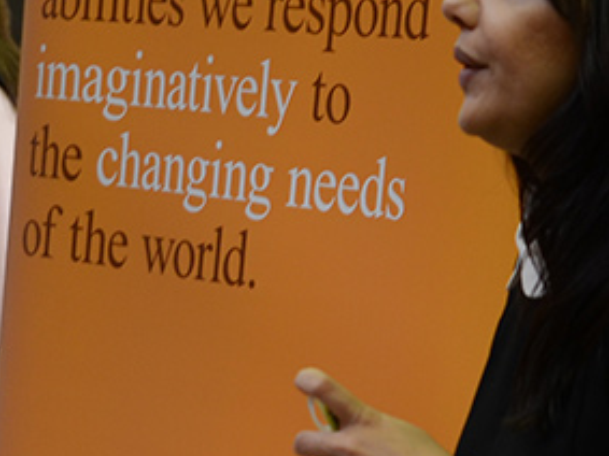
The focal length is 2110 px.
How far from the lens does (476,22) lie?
5.65 ft

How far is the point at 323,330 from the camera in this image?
2295mm

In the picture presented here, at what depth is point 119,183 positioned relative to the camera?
2447mm

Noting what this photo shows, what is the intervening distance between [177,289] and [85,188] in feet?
0.60

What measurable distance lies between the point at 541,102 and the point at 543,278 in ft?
0.46

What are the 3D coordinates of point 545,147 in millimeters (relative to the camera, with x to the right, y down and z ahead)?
(193, -65, 1689)

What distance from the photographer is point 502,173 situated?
7.20 ft

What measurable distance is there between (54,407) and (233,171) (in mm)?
396

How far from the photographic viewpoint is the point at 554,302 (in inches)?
63.3

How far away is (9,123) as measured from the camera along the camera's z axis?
108 inches

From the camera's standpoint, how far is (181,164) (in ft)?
7.83

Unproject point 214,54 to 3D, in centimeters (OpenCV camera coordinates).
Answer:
(-10, -19, 235)

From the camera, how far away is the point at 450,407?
224 cm

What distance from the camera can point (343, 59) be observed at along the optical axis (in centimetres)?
225

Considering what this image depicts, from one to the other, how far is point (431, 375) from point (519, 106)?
0.61 meters

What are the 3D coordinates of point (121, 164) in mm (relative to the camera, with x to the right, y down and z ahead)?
(-212, -74, 2440)
